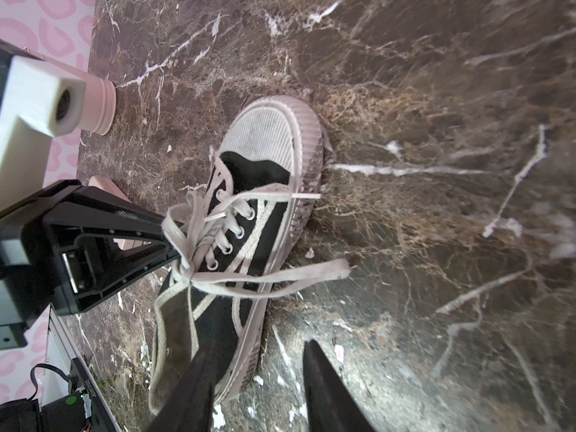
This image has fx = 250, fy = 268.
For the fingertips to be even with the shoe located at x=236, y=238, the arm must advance 0.09 meters.
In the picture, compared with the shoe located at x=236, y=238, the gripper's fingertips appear lower.
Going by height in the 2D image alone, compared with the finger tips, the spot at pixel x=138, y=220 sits higher.
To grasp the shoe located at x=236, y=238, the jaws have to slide left.
